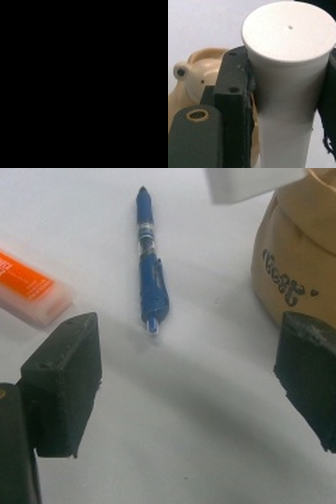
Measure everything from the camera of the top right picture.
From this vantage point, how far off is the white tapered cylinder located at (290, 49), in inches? Roughly 3.4 in.
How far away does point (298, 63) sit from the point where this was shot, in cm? Roughly 8.5 cm.
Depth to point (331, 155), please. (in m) Roughly 0.303 m.
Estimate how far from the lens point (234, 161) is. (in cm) Roughly 8.2 cm.
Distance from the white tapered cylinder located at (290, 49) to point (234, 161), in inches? Roughly 1.4 in.
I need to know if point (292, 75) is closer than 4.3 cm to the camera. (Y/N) N.
